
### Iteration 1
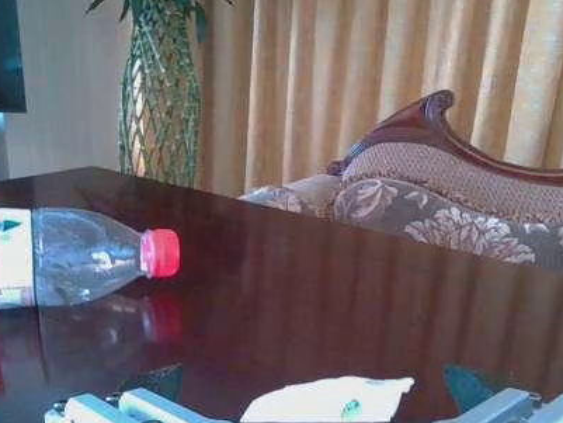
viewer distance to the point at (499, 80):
2.06 metres
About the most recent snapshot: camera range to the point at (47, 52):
2.49 metres

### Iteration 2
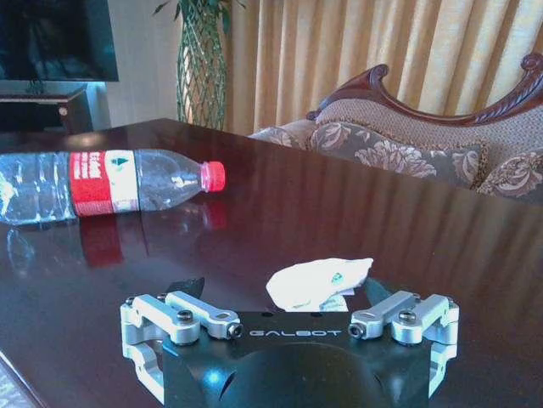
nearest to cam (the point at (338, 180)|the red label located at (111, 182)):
the red label located at (111, 182)
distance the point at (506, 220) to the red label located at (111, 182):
0.40 metres
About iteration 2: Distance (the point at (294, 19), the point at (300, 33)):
0.10 metres
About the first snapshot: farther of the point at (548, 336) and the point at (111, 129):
the point at (111, 129)
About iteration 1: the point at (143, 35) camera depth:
2.00 metres
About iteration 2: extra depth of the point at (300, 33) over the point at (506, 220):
1.89 metres
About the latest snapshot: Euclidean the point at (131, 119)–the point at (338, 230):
2.56 metres
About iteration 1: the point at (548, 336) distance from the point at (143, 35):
1.92 metres
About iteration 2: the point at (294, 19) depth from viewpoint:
2.23 metres
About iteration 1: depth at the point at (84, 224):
0.35 metres
